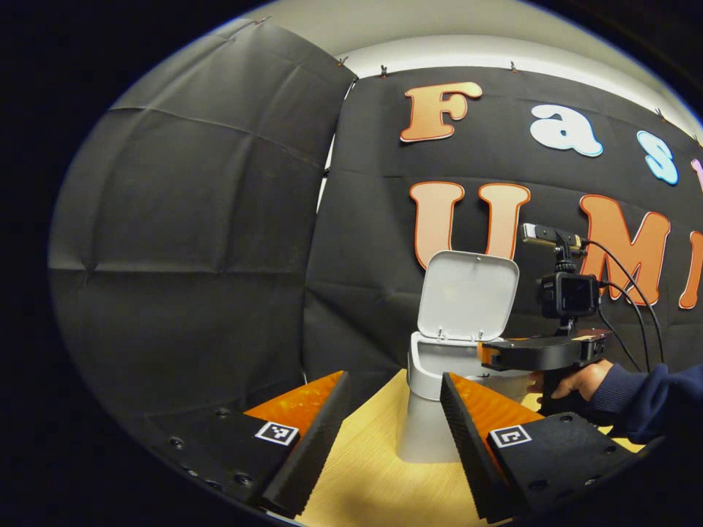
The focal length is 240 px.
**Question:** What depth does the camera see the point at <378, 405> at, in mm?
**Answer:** 534 mm

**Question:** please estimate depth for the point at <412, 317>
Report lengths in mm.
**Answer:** 692 mm

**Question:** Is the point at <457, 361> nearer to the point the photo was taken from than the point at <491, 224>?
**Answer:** Yes

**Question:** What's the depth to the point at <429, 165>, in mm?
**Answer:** 647 mm

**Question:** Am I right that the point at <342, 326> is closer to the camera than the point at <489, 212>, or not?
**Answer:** No

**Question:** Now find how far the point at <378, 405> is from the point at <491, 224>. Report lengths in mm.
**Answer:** 642 mm

